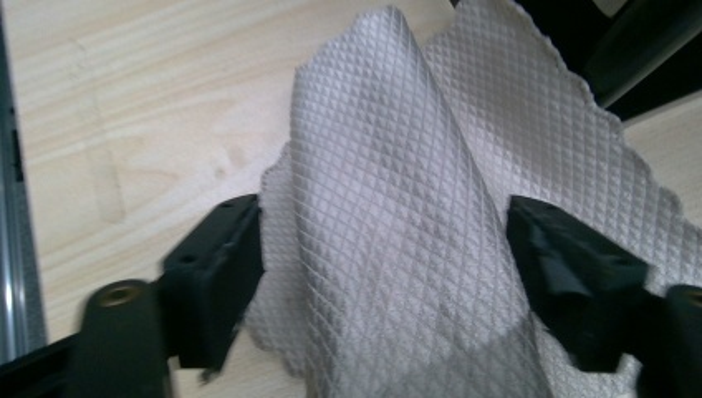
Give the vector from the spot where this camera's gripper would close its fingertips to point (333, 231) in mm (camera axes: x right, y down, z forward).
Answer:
(-14, 0, -28)

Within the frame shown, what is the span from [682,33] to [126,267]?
0.178 meters

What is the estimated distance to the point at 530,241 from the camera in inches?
3.11

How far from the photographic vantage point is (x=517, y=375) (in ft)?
0.219

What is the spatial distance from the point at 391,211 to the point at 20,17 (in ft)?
0.661

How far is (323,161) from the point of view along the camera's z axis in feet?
0.310

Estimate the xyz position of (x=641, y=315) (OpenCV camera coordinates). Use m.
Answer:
(0.051, 0.020, 0.062)

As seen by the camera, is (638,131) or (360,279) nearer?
(360,279)

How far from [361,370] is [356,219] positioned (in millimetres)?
32

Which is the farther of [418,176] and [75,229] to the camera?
[75,229]

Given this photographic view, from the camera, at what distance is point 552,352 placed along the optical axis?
91 millimetres

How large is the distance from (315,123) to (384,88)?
21 mm

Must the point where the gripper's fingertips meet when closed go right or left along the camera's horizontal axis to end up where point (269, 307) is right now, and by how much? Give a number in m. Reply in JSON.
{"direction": "left", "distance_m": 0.034}

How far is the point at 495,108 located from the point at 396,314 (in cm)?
7.6

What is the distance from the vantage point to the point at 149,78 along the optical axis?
0.496ft

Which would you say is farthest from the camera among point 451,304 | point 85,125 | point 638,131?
point 85,125

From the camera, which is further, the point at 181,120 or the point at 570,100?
the point at 181,120

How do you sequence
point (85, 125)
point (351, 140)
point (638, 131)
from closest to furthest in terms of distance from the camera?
1. point (351, 140)
2. point (638, 131)
3. point (85, 125)

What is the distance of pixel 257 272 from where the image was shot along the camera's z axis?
88 millimetres

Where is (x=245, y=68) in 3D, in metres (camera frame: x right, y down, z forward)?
(-0.043, -0.054, 0.148)

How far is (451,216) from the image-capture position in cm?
7.9

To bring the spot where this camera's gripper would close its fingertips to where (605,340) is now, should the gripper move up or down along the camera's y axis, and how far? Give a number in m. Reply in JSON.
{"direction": "down", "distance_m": 0.018}

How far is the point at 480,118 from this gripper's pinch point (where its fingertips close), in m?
0.047

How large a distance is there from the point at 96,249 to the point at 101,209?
0.051ft

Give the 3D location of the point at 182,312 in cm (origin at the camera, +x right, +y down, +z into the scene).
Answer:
(-3.1, 2.1, 6.5)

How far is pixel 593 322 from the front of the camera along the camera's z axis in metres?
0.064

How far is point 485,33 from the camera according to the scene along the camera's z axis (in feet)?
0.379
